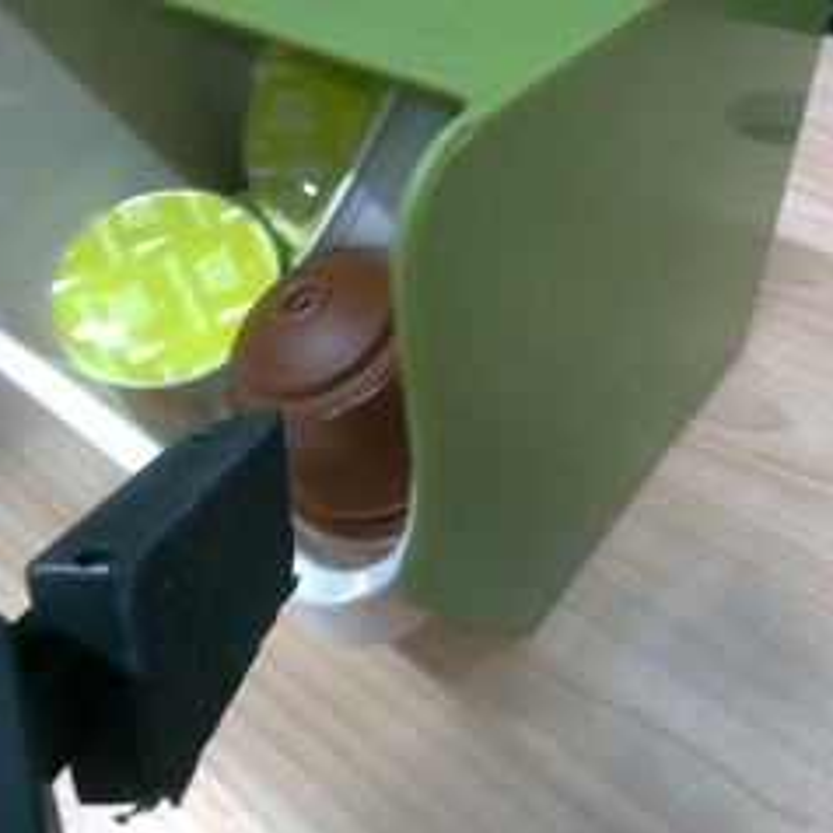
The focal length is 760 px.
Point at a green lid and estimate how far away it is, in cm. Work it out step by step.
Location: (166, 271)
Opposite edges: (102, 378), (211, 198)
Apparent span = √((211 − 102)² + (378 − 198)²) = 210 px
Real span ≈ 5.1 cm
Depth = focal length × real span / apparent span = 760 × 5.1 / 210 = 18.5 cm
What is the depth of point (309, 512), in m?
0.133
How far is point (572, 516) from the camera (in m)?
0.162
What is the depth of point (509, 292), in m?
0.097
